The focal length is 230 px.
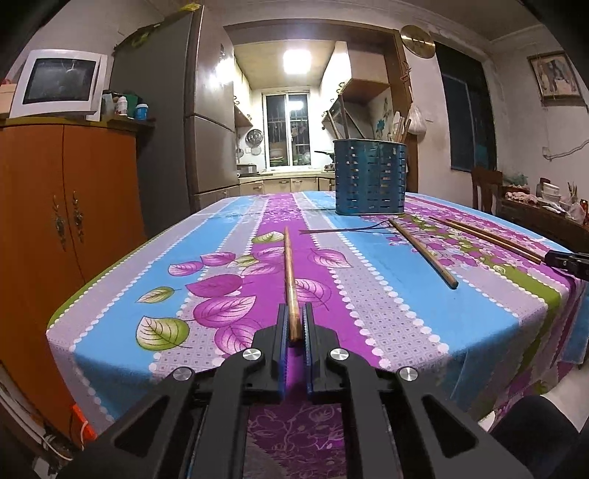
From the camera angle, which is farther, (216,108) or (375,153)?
(216,108)

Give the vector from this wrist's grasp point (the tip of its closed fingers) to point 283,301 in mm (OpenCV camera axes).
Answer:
(-7, 0, 24)

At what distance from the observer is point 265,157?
3480 millimetres

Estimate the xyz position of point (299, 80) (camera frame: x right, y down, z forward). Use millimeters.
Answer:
(96, -2641, 2804)

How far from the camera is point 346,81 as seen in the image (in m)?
1.59

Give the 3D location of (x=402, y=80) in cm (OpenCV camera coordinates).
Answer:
(85.5, -133.5, 125.3)

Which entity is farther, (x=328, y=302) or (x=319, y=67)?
(x=319, y=67)

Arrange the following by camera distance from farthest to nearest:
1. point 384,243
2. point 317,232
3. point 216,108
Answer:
point 216,108 → point 317,232 → point 384,243

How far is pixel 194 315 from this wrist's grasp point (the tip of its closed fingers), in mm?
69

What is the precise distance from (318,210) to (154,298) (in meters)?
0.36

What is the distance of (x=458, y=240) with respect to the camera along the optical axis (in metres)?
0.25

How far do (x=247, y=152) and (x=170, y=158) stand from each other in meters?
2.84

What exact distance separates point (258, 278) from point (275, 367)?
0.12m

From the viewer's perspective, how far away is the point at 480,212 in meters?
0.46

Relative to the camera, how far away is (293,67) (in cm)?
232.4

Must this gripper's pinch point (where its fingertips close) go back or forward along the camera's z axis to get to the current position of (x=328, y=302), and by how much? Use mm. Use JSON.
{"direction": "forward", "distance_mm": 20}

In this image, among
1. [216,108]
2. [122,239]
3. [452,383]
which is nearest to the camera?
[452,383]

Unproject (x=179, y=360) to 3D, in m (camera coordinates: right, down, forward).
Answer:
(-0.060, 0.058, 0.100)

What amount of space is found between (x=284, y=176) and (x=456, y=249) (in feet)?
10.30

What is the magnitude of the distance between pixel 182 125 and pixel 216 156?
0.27 metres

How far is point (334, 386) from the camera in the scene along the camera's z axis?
0.07m

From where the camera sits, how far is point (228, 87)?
1.07 meters

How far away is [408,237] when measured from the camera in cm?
26.4

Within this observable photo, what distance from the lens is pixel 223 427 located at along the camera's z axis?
45 mm

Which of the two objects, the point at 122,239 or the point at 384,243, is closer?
the point at 384,243

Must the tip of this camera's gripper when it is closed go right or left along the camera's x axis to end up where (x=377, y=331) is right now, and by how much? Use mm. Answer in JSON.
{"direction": "right", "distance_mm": 48}

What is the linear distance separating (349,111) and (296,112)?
1579 millimetres
